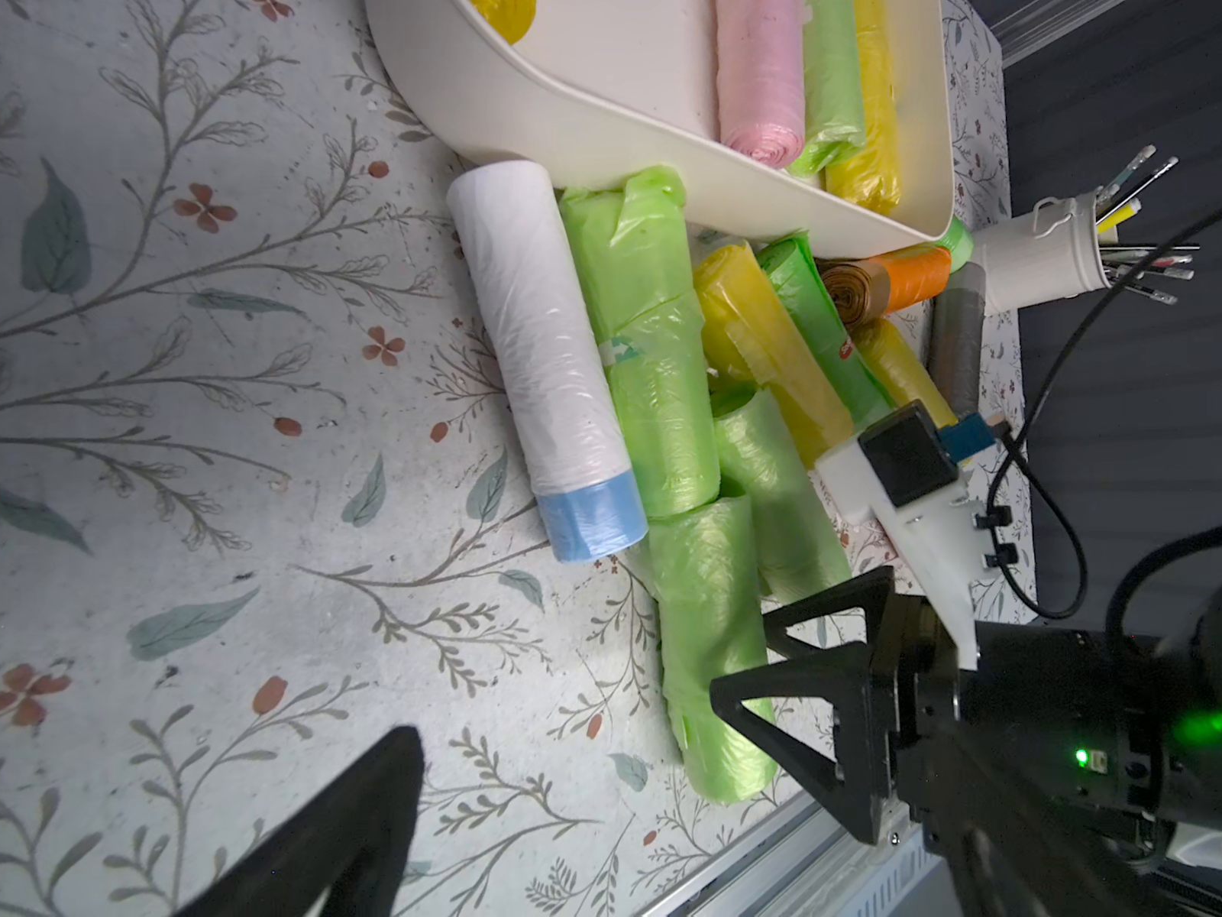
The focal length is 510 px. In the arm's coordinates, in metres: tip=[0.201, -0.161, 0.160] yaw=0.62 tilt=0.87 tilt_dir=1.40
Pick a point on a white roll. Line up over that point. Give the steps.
White roll: pixel (502, 202)
Going straight down, the gripper lands at: (438, 624)
Offset right in the image ≈ 0.003 m
Offset up in the image ≈ 0.148 m
Image right, in the arm's axes = (cos(yaw), sin(yaw)) = (cos(0.62), sin(0.62)) = (0.814, 0.581)
Image up, in the arm's axes = (-sin(yaw), cos(yaw)) = (-0.581, 0.814)
Move = offset right * image right + offset up * image up = 0.003 * (0.814, 0.581) + 0.148 * (-0.581, 0.814) = (-0.084, 0.122) m
Goal = tip + move = (0.201, -0.161) + (-0.084, 0.122) = (0.117, -0.039) m
Distance to move = sqrt((-0.084)^2 + 0.122^2) = 0.148 m
Already lined up (within 0.02 m)? 0.148 >= 0.02, so no
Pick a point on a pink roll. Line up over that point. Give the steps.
Pink roll: pixel (762, 81)
Going straight down, the gripper lands at: (438, 624)
Offset right in the image ≈ 0.148 m
Offset up in the image ≈ 0.267 m
Image right, in the arm's axes = (cos(yaw), sin(yaw)) = (cos(0.62), sin(0.62)) = (0.814, 0.581)
Image up, in the arm's axes = (-sin(yaw), cos(yaw)) = (-0.581, 0.814)
Move = offset right * image right + offset up * image up = 0.148 * (0.814, 0.581) + 0.267 * (-0.581, 0.814) = (-0.035, 0.303) m
Goal = tip + move = (0.201, -0.161) + (-0.035, 0.303) = (0.166, 0.142) m
Distance to move = sqrt((-0.035)^2 + 0.303^2) = 0.305 m
Already lined up (within 0.02 m)? 0.305 >= 0.02, so no
